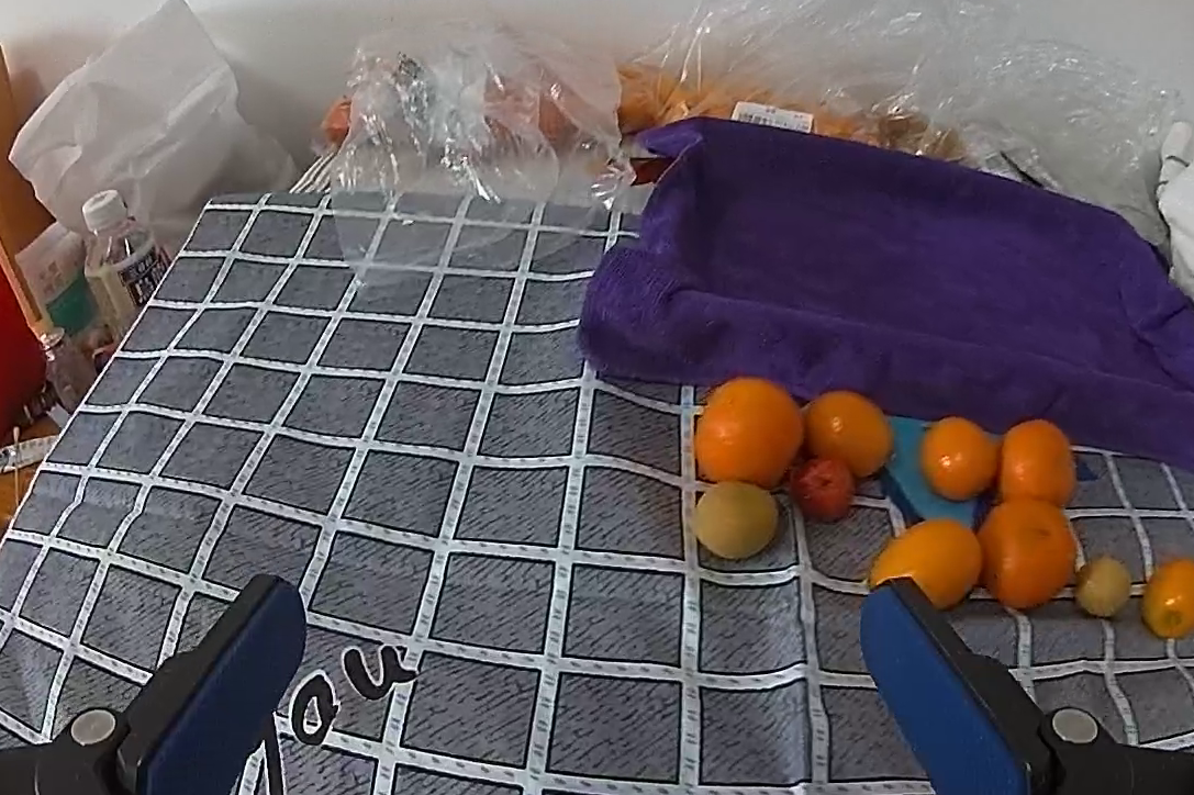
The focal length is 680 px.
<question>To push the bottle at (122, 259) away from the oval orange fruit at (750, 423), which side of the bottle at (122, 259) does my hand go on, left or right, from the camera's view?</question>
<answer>Right.</answer>
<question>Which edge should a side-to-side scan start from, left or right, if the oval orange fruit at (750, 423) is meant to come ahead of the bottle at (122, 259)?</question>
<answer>Right.</answer>
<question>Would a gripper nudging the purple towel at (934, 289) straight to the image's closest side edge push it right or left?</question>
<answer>Right.</answer>
